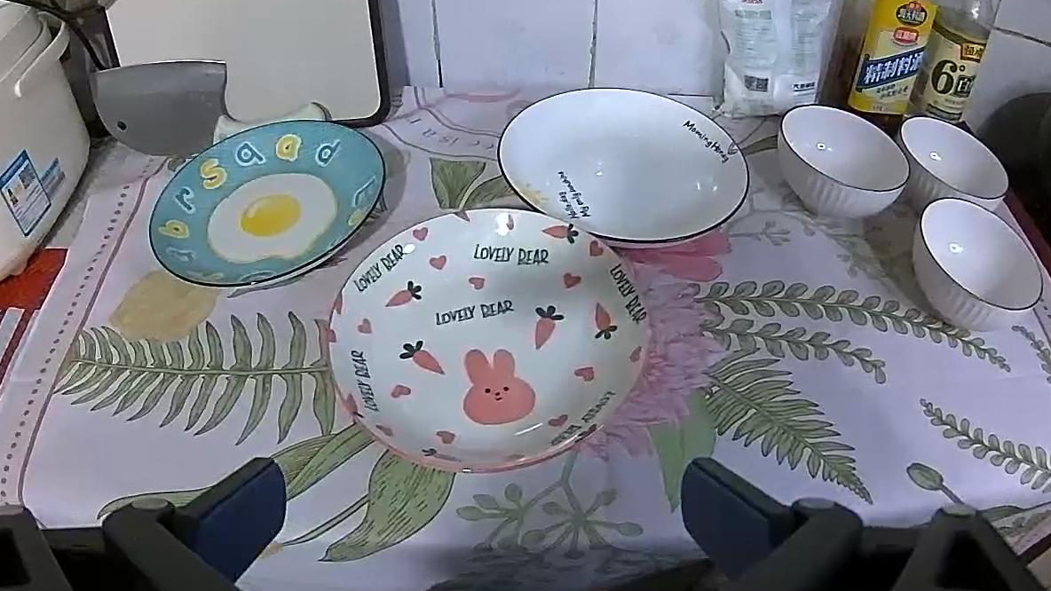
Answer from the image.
Measured in real life, the narrower of the white packet and the bunny plate seen at [491, 334] is the white packet.
Going from the white packet seen at [771, 17] to the bunny plate seen at [491, 334] in camera left/right, up/down and forward/back terms: 10 inches to the left, 11 inches down and 3 inches back.
The photo shows the yellow label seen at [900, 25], relative to the bunny plate seen at [491, 334], on the right.
Sliding the bunny plate seen at [491, 334] over to the yellow label would move it in the image in this vertical direction: up.
